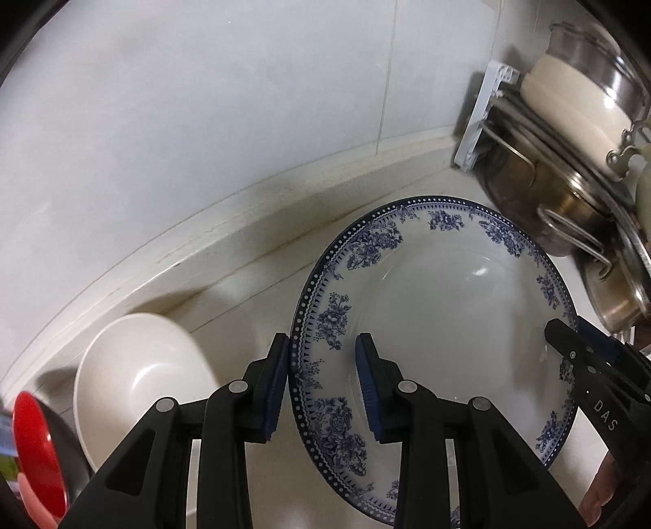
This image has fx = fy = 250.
the surface at (310, 383) to the surface at (224, 381) dist: 0.084 m
the surface at (462, 255) distance from the surface at (530, 264): 0.060 m
lens-to-surface at (409, 335) distance: 0.129 m
